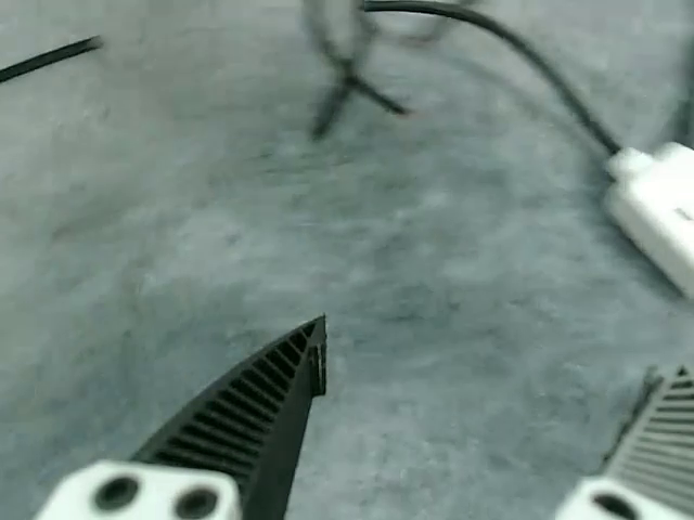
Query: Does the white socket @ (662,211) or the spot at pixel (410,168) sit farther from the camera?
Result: The spot at pixel (410,168)
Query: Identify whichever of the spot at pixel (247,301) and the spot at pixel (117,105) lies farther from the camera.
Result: The spot at pixel (117,105)
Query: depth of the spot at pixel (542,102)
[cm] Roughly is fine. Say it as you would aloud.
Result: Nineteen centimetres
